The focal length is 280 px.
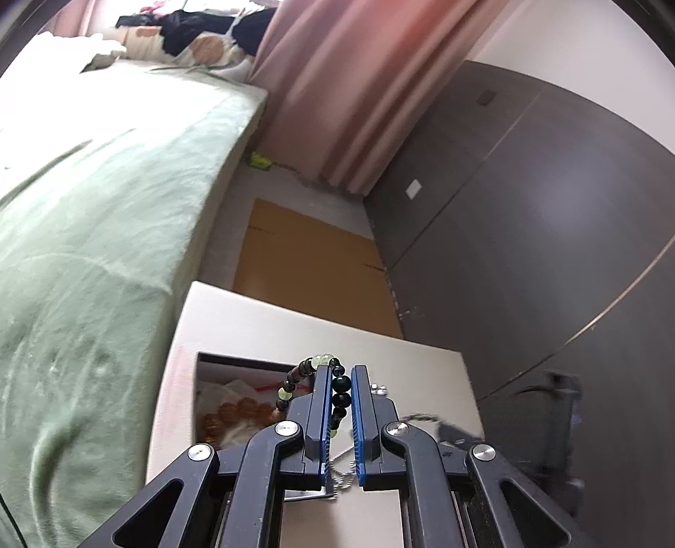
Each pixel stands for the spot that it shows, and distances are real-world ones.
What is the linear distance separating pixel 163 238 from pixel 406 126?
1.486m

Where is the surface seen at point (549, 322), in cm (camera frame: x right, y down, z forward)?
(55.5, 11.2, 57.8)

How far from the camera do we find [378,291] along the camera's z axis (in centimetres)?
122.4

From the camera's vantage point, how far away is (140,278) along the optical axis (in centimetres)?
26.0

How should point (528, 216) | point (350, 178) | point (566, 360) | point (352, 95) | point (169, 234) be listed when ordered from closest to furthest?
point (169, 234) < point (566, 360) < point (528, 216) < point (352, 95) < point (350, 178)

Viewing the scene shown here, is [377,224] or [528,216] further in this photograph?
[377,224]

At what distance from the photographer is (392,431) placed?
0.071 meters

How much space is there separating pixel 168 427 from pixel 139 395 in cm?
4.2

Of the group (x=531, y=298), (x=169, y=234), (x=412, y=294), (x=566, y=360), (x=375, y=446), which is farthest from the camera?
(x=412, y=294)

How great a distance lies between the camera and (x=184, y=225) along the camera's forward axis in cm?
35.7

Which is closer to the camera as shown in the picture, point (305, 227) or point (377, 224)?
point (305, 227)

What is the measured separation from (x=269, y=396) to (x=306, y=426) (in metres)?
0.182

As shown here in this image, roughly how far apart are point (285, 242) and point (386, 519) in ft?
3.452

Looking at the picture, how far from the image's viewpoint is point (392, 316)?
1.152 m

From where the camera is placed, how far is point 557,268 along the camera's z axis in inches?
23.46

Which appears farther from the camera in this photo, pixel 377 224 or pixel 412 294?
pixel 377 224

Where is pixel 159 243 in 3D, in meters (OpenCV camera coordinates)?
(-0.226, -0.043, 0.308)

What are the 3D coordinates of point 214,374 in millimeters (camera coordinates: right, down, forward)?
(-102, 81, 206)

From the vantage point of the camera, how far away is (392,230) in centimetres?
140.0

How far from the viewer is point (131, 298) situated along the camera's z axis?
0.787 ft

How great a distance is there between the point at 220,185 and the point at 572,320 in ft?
2.991

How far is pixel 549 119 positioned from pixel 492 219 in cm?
46.2

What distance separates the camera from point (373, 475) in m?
0.059
